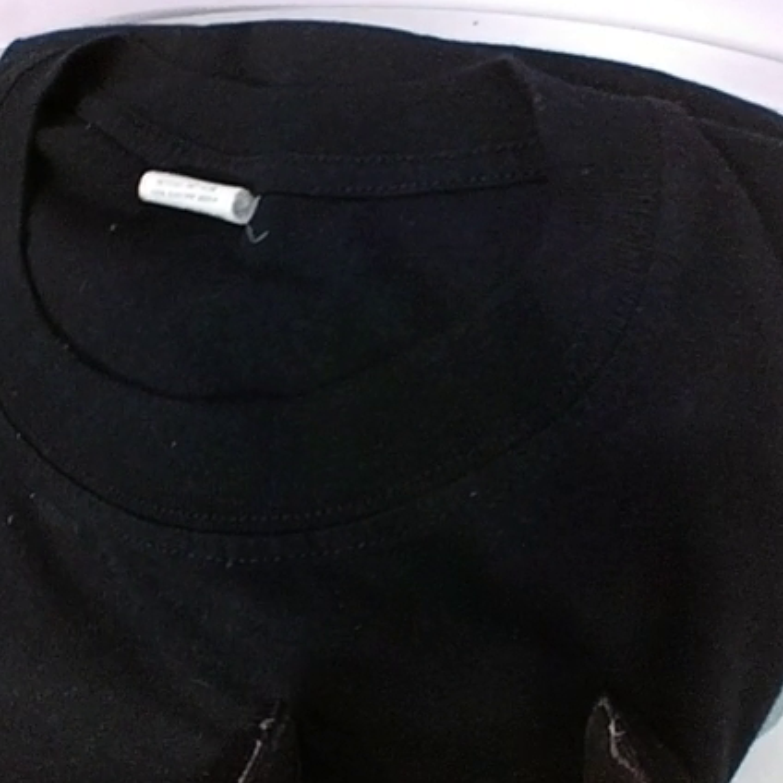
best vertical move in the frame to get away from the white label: down
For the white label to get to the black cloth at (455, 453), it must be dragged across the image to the right.
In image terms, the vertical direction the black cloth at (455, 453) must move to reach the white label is up.
